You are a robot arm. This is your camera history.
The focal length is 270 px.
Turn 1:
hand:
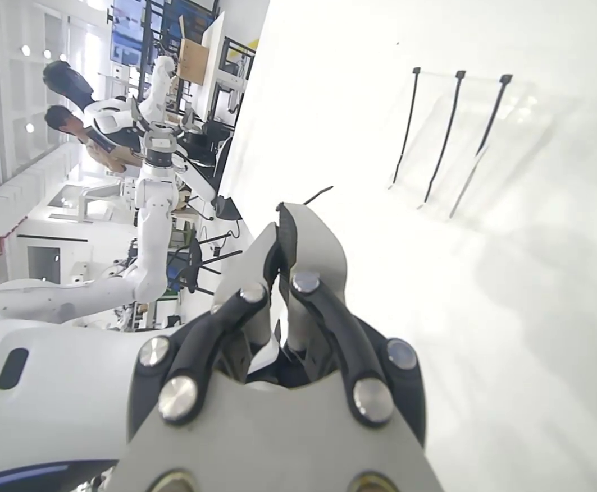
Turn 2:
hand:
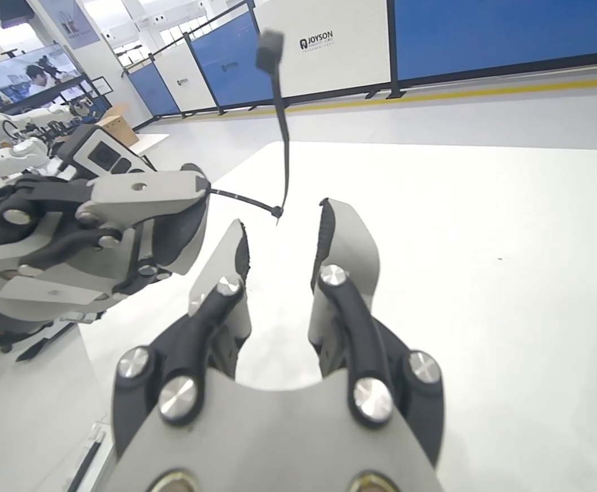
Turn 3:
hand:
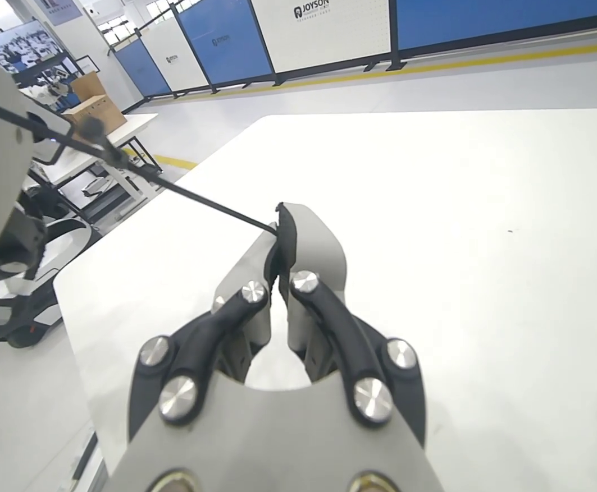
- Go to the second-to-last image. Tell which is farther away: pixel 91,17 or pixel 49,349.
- Pixel 91,17.
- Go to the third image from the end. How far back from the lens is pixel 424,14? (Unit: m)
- 0.241 m.
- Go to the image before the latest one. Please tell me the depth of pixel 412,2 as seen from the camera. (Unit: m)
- 1.680 m.
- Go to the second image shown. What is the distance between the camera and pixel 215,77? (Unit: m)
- 3.180 m.
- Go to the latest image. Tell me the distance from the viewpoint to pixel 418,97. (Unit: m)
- 1.619 m.
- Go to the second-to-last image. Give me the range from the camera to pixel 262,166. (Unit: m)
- 0.589 m.
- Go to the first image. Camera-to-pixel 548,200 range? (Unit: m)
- 0.168 m.
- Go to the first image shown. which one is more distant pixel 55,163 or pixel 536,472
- Pixel 55,163.
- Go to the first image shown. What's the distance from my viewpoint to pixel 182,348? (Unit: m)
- 0.070 m.
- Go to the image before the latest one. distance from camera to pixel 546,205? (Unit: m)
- 0.300 m.
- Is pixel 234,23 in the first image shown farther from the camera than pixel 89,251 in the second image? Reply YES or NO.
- YES.
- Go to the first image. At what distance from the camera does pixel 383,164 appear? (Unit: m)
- 0.276 m.
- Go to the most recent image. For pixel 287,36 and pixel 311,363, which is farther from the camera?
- Pixel 287,36.
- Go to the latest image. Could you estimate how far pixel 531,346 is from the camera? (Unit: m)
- 0.191 m.
